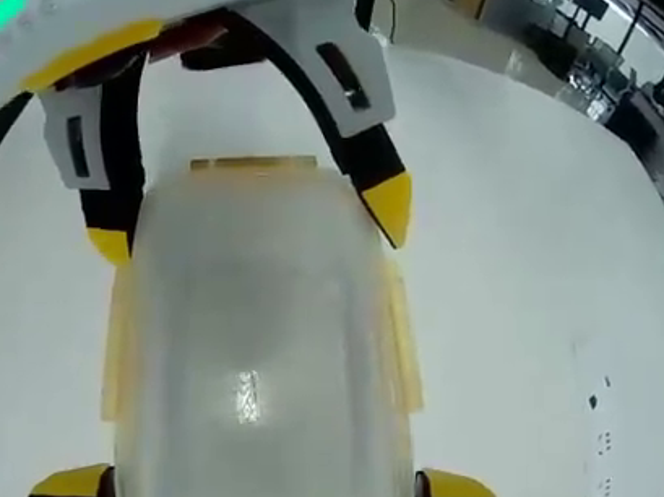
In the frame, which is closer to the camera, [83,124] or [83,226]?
[83,124]

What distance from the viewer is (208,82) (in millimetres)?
324

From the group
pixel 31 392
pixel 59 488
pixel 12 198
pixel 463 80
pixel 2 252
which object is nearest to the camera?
pixel 59 488

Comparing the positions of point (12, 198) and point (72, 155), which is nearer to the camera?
point (72, 155)

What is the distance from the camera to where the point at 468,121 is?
1.182ft

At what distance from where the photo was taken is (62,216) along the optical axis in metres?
0.208

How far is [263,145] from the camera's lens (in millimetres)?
273

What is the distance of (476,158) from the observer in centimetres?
32.1

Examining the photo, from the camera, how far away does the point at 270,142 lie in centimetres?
27.7

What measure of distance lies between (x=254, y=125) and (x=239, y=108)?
3.4 centimetres

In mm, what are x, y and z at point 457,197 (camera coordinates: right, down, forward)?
(109, -47, 281)

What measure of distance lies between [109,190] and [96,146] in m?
0.022

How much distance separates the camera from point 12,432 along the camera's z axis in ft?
0.387

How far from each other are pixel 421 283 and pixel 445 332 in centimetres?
3.6

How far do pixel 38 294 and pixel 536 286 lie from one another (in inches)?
15.06

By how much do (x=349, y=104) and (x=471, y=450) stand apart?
0.645 feet

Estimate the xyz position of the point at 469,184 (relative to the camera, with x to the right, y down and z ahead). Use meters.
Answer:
(0.128, -0.062, 0.295)

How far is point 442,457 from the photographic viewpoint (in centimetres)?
16.8

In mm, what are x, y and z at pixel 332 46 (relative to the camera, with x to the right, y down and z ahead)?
(3, -60, 88)

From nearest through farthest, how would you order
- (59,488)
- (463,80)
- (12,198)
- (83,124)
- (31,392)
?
(59,488) < (83,124) < (31,392) < (12,198) < (463,80)

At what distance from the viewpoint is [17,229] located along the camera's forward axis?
0.640ft

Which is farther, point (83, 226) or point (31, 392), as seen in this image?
point (83, 226)

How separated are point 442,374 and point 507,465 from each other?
8.1cm
